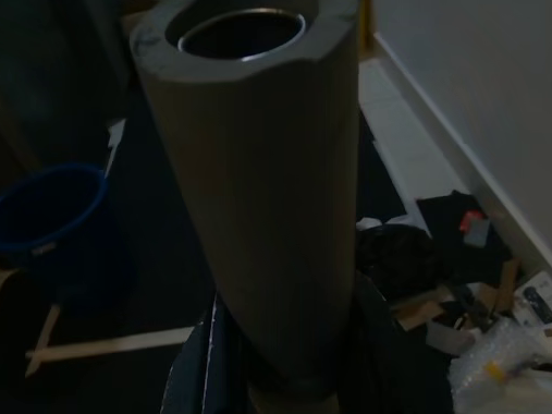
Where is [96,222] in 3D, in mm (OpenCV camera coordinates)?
(-364, 32, 880)

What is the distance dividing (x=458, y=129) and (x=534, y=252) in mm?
381

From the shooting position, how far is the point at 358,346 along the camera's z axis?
0.081 meters

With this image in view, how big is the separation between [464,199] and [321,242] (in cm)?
111.6

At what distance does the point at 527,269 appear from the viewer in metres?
0.893

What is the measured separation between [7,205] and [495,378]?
99.6 centimetres

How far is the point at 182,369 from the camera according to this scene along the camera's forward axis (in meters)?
0.074

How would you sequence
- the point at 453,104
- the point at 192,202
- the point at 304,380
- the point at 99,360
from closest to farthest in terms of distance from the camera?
the point at 192,202 → the point at 304,380 → the point at 99,360 → the point at 453,104

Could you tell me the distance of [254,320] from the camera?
7.2 centimetres

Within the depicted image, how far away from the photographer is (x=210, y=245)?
66 millimetres

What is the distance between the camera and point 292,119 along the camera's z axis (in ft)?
0.197

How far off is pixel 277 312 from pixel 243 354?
0.013 metres

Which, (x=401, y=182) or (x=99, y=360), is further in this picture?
(x=401, y=182)

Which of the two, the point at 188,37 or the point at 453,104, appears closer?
the point at 188,37

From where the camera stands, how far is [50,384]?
0.879 m

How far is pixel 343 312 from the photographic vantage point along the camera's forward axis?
0.254 ft

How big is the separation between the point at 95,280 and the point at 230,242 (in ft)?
3.183

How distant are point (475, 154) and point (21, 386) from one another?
111.2 cm

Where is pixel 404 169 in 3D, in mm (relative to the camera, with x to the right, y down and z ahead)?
(346, -103, 1219)

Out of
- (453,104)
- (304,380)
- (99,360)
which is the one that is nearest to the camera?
(304,380)

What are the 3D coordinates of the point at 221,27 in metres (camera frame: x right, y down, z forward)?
(-0.008, -0.028, 0.067)

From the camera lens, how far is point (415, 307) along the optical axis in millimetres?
880

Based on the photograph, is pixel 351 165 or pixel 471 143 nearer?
pixel 351 165
